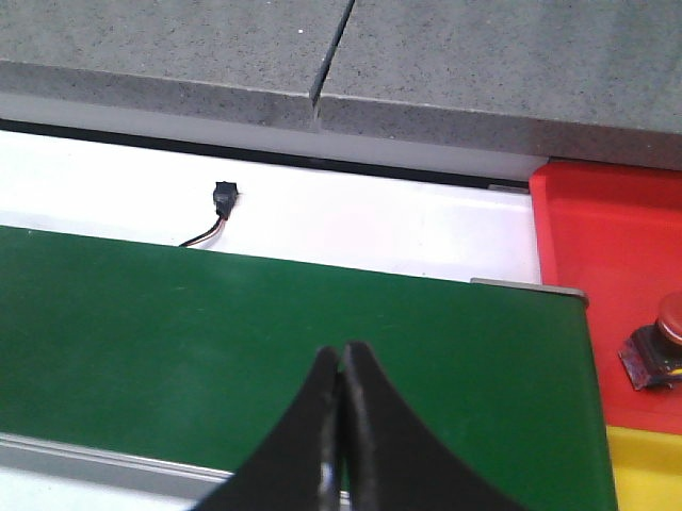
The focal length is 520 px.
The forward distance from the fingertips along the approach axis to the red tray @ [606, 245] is 35 centimeters.
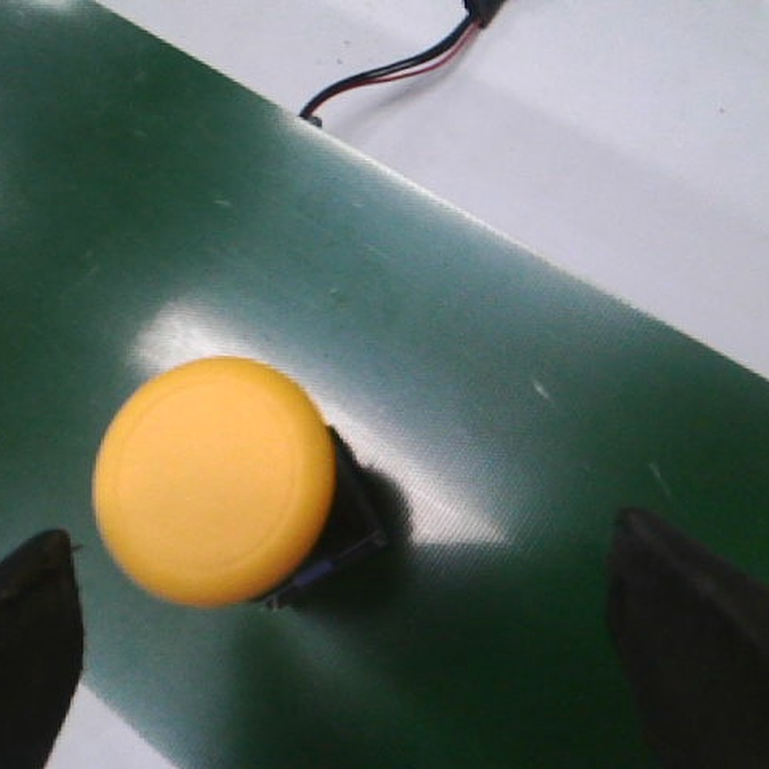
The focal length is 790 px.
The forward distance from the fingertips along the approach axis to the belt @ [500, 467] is 7 centimeters.
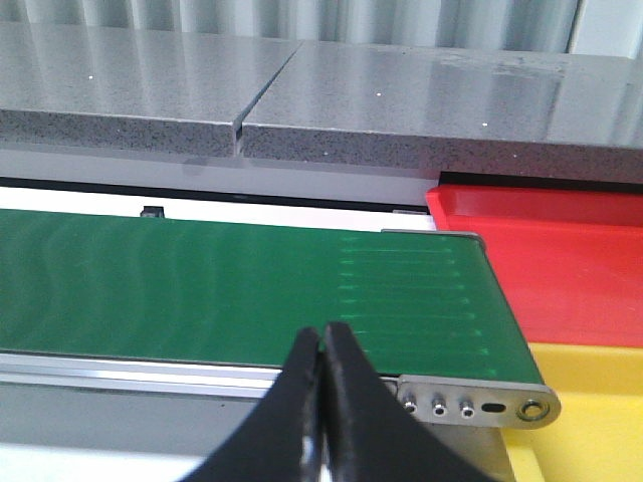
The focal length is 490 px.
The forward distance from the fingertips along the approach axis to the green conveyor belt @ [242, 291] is 18 centimeters.
